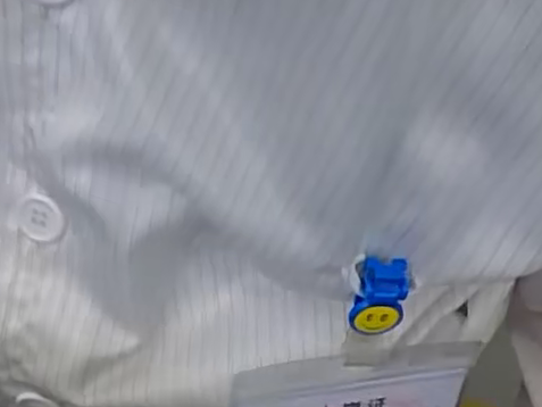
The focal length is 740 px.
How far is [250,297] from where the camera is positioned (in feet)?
0.97

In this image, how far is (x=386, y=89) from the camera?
0.22 metres

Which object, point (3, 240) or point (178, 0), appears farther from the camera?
point (3, 240)

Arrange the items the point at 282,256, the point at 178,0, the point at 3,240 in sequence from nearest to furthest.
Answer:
the point at 178,0 < the point at 282,256 < the point at 3,240

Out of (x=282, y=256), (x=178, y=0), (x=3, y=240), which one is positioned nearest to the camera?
(x=178, y=0)

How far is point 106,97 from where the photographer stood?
0.756ft

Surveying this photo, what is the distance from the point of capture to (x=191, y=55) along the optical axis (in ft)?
0.74

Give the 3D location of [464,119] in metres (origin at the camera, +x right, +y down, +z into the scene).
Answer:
(0.057, -0.025, 0.225)

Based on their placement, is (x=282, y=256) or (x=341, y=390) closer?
(x=282, y=256)

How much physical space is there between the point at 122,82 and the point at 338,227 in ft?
0.27

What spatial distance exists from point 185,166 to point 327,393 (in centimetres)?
11.4

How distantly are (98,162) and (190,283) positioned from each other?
71 mm

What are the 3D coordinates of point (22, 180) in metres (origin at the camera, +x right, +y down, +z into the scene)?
(-0.095, -0.009, 0.276)

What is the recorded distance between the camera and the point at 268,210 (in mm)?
241

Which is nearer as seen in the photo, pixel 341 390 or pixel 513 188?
pixel 513 188

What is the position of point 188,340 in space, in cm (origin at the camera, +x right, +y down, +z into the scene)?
(-3.4, 5.5, 29.4)

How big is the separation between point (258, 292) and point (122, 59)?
114 mm

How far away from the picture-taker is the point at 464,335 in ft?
1.08

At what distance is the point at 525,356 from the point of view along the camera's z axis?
1.293 feet

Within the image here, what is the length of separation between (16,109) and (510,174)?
0.549 feet

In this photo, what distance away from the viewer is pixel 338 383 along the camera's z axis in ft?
0.94

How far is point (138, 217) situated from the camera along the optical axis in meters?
0.25

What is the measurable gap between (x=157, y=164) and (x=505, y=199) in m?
0.11
